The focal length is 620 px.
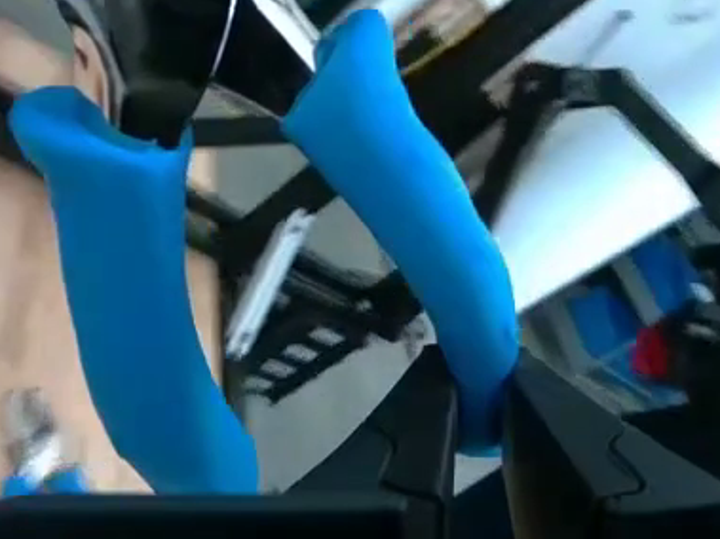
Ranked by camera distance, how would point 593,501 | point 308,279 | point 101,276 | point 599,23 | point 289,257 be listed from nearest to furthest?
point 593,501
point 101,276
point 289,257
point 308,279
point 599,23

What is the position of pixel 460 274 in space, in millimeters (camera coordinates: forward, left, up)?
(88, -15, -1)

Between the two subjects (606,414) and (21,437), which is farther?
(21,437)

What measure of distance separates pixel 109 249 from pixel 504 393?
0.196ft

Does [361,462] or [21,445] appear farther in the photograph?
[21,445]

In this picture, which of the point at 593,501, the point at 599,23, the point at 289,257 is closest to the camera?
the point at 593,501

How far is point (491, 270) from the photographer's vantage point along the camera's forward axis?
89 mm

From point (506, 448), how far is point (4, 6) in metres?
0.740

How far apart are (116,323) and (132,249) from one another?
0.42 inches

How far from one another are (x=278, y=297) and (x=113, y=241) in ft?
2.198

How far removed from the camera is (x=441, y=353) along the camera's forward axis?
101 mm

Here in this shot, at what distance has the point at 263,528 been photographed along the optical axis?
0.117 ft

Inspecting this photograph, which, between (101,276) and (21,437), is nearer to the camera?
(101,276)

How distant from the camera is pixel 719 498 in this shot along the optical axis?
0.056m

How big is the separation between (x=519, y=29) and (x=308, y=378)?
21.33 inches

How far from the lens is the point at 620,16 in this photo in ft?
8.799

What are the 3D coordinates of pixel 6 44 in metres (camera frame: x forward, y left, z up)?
(0.619, 0.339, 0.217)

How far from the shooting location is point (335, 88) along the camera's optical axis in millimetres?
80

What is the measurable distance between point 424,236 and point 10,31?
0.690m

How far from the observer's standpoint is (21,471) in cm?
41.5

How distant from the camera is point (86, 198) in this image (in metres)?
0.085

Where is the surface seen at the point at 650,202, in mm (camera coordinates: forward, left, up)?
(2856, -1407, 326)

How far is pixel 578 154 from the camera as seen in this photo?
2.844 m
